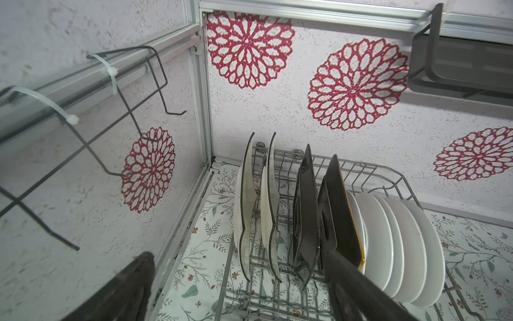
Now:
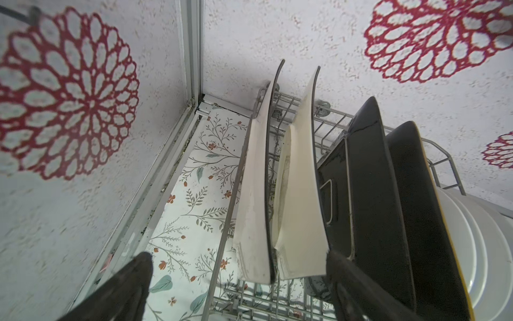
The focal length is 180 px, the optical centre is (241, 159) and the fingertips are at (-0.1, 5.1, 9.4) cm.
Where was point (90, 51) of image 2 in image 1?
[156, 143]
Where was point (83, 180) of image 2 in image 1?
[144, 214]
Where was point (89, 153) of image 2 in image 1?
[149, 197]
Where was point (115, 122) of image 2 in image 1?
[162, 178]
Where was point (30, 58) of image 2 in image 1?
[137, 151]
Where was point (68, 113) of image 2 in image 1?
[144, 174]
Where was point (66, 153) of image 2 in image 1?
[140, 196]
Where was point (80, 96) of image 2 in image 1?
[150, 165]
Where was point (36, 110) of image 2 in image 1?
[134, 173]
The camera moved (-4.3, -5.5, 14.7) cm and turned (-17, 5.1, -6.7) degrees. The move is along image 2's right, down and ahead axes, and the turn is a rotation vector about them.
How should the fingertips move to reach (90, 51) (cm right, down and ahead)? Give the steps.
Same point in image 1: (156, 143)
Lens distortion: small
With the camera's turn undone = (156, 143) rotated by (17, -5.1, 6.7) degrees = (133, 71)
Parallax in x = 133 - 90 = 43 px
Pixels from centre = 133 - 241 = -108 px
Depth = (focal length × move right - pixels from centre × move ahead) / parallax = (180 × (-4.3) - (-108) × 14.7) / 43 = (-774 - (-1587.6)) / 43 = 813.6 / 43 = 18.9 cm
Right of the camera ≈ -15.9 cm
Down from the camera ≈ -10.6 cm
From the fingertips = (right, down, depth) - fingertips = (-15.9, -10.6, 18.9) - (-0.1, 5.1, 9.4) = (-15.8, -15.7, 9.5) cm
Would closing now pinch that exact spot? no
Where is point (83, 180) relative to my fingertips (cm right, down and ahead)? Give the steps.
Same point in image 1: (144, 214)
Lens distortion: small
With the camera's turn undone = (144, 214) rotated by (17, -5.1, 6.7) degrees = (123, 148)
Parallax in x = 123 - 83 = 40 px
Pixels from centre = 123 - 241 = -118 px
Depth = (focal length × move right - pixels from centre × move ahead) / parallax = (180 × (-4.3) - (-118) × 14.7) / 40 = (-774 - (-1734.6)) / 40 = 960.6 / 40 = 24.0 cm
Right of the camera = (x - centre x) × depth / focal length = (83 - 241) × 24.0 / 180 = -21.1 cm
Down from the camera = (y - centre y) × depth / focal length = (180 - 159) × 24.0 / 180 = 2.8 cm
From the fingertips = (right, down, depth) - fingertips = (-21.1, 2.8, 24.0) - (-0.1, 5.1, 9.4) = (-21.0, -2.3, 14.6) cm
Would closing now pinch that exact spot? no
